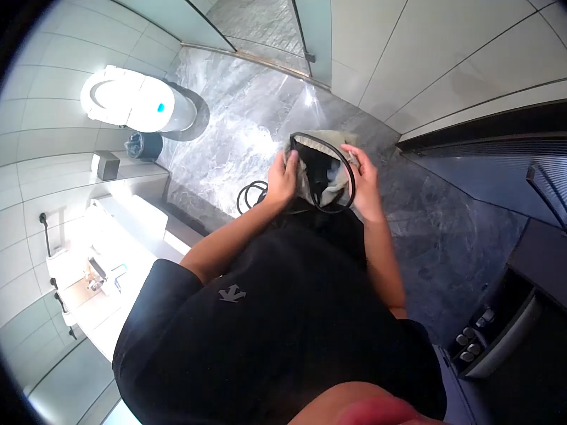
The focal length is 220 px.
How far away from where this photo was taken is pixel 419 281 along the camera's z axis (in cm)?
145.4

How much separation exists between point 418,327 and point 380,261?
0.211 metres

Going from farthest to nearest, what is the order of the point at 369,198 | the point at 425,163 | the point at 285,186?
1. the point at 425,163
2. the point at 285,186
3. the point at 369,198

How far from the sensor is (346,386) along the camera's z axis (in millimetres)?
81

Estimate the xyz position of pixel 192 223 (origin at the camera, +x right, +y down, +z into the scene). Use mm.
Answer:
(-748, 83, 1663)

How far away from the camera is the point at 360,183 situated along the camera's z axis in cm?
35.5

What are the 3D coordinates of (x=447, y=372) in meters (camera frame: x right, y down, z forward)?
(1.411, 1.433, 1.099)

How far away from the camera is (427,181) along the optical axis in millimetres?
1240

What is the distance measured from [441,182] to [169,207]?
2174 mm

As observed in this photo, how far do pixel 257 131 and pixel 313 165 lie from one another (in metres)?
1.078

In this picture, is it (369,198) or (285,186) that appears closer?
(369,198)

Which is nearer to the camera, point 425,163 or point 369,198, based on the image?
point 369,198

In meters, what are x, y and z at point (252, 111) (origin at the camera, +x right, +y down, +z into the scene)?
(-0.238, -0.726, 1.429)

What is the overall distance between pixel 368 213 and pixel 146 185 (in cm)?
201.1

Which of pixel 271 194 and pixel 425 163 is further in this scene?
pixel 425 163

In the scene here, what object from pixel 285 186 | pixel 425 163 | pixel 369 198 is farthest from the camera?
pixel 425 163

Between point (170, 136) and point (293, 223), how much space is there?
1711 mm

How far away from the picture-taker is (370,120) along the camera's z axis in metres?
1.269

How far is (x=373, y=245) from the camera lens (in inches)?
14.36

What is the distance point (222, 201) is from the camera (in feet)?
5.251

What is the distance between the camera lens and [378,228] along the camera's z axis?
35.7 cm

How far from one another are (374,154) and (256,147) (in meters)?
0.803

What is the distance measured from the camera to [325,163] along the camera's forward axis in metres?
0.511
